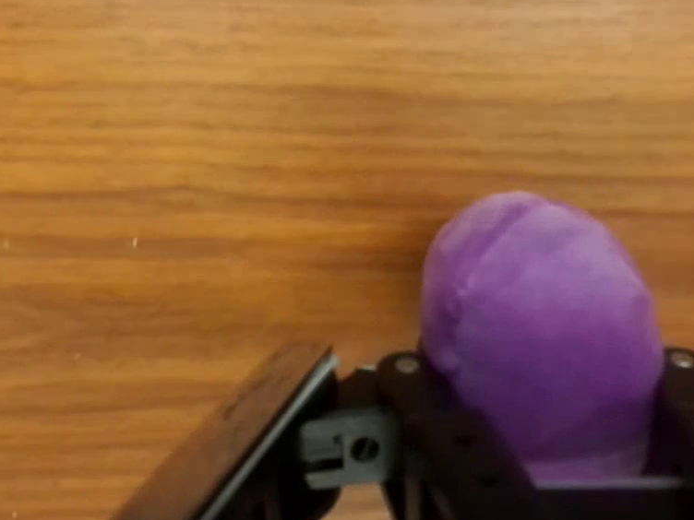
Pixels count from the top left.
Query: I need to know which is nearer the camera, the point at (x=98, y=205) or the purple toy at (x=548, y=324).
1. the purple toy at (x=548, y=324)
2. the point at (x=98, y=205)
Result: 1
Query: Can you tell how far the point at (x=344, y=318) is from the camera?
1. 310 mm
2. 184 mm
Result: 2
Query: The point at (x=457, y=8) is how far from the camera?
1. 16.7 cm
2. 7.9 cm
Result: 1
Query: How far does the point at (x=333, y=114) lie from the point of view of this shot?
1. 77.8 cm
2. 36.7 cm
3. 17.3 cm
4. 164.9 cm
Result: 3
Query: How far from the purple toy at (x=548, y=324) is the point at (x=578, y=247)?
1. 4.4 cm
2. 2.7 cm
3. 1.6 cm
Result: 3
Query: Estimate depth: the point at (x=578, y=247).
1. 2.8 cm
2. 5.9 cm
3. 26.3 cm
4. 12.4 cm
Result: 4
